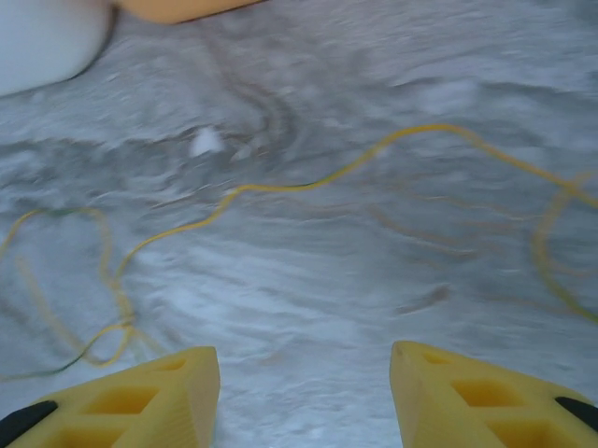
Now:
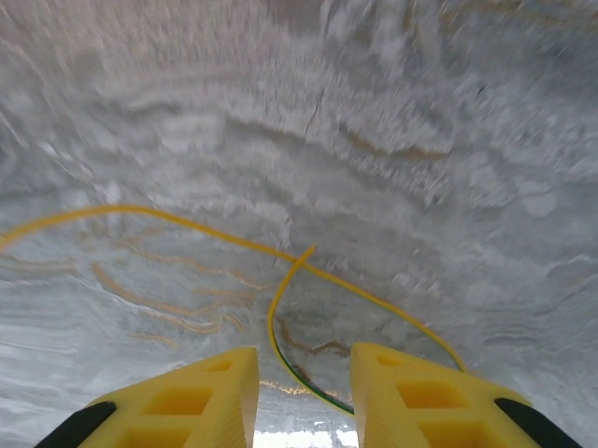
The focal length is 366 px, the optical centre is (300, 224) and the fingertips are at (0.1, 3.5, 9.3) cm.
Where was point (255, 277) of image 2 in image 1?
[516, 210]
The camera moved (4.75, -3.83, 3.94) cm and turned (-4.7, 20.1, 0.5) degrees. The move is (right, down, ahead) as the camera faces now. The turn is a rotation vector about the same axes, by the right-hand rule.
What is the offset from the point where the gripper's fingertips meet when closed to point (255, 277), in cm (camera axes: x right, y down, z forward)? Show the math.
Match in image 1: (516, 210)
Lens distortion: small
With the camera's turn undone = (516, 210) rotated by (4.7, -20.1, -0.5) degrees = (368, 182)
Parallax in x = 368 - 255 = 113 px
Pixels from centre = 368 - 300 = 68 px
Depth = (focal length * move right - pixels from centre * move ahead) / parallax = (366 * 4.75 - 68 * 3.94) / 113 = (1738.5 - 267.92) / 113 = 1470.58 / 113 = 13.0 cm
Right of the camera = (x - centre x) * depth / focal length = (255 - 300) * 13.0 / 366 = -1.6 cm
Down from the camera = (y - centre y) * depth / focal length = (277 - 224) * 13.0 / 366 = 1.9 cm
Offset = (right, down, depth) - fingertips = (-1.6, 1.9, 13.0) - (0.1, 3.5, 9.3) = (-1.7, -1.6, 3.7) cm
Would the fingertips close on that exact spot? no
